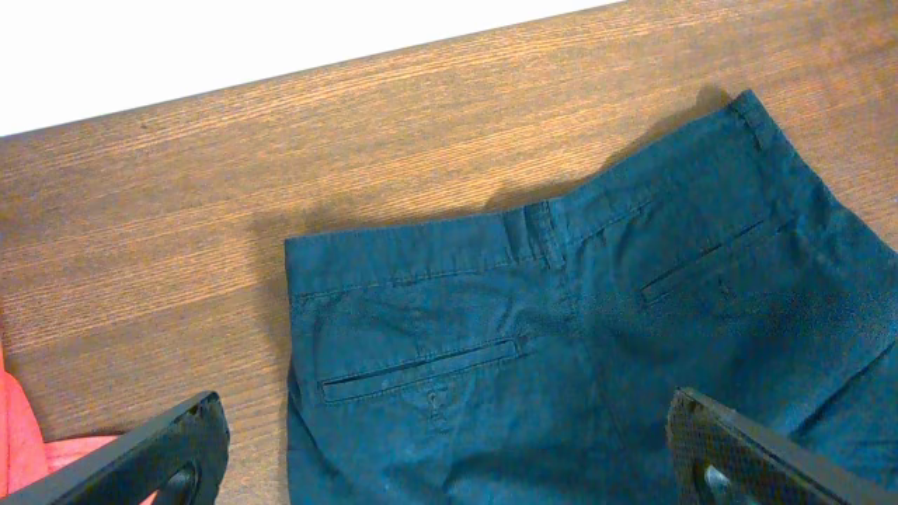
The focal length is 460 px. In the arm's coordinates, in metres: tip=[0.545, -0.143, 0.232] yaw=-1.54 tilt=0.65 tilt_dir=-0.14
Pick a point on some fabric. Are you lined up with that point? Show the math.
Fabric: pixel (507, 330)
Where the gripper would land, going straight down: (404, 360)
Gap right in the image: about 0.076 m
Gap up in the image: about 0.022 m
Image right, in the arm's axes = (cos(yaw), sin(yaw)) = (cos(-1.54), sin(-1.54)) = (0.031, -1.000)
Image up, in the arm's axes = (-sin(yaw), cos(yaw)) = (1.000, 0.031)
Move = gap right * image right + gap up * image up = 0.076 * (0.031, -1.000) + 0.022 * (1.000, 0.031) = (0.024, -0.075) m
Goal = tip + move = (0.545, -0.143) + (0.024, -0.075) = (0.569, -0.218) m
Length of the move = sqrt(0.024^2 + (-0.075)^2) = 0.079 m
Lined up (within 0.02 m)? 0.079 >= 0.02, so no
